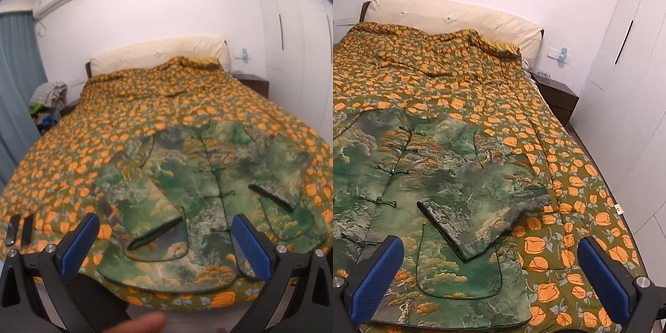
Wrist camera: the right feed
Checking the surface at (468,61) against the dark nightstand at pixel (557,98), the farther from the camera turns out to be the dark nightstand at pixel (557,98).
The estimated depth of the surface at (412,186) from the camera is 420 millimetres.
The actual distance between the dark nightstand at pixel (557,98) and the surface at (496,192) is close to 1592 millimetres.
As far as I can tell, the surface at (450,121) is 654 millimetres from the camera.
The distance separating the surface at (412,186) and the surface at (473,6) is roughly 1788 millimetres.
The surface at (496,192) lies at roughly 452 millimetres from the camera.
